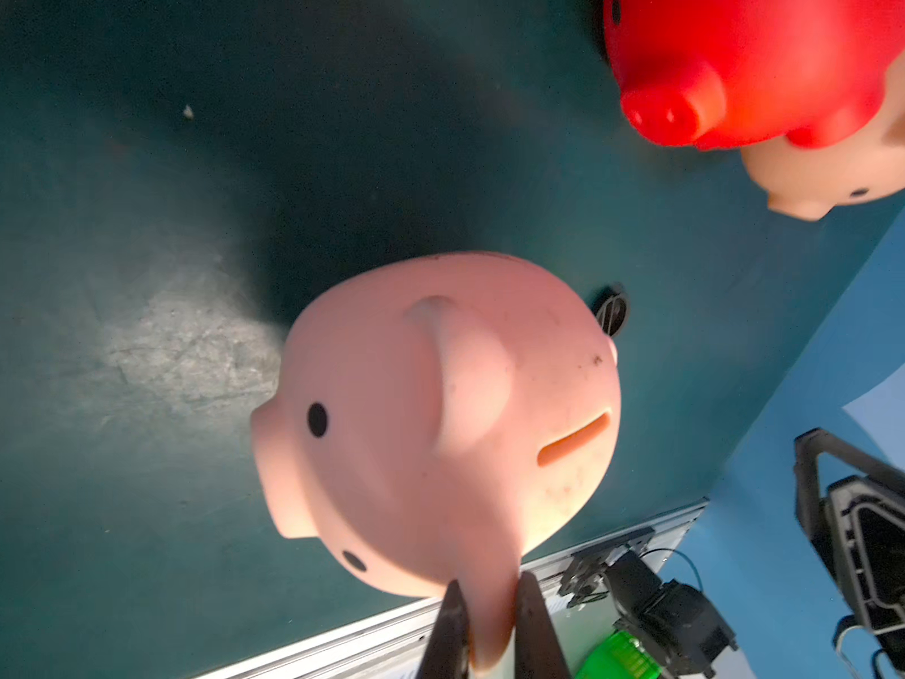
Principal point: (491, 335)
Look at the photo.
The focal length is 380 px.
I need the 3D location of the red piggy bank in the camera's coordinate frame (x forward, y left, z up). What is it in cm? [11.7, -7.5, 8.0]
Locate the pink pig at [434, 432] in 3D relative to the camera. Output x, y, z in cm, where the axes are x forward, y left, z up. [8.4, 1.2, -1.7]
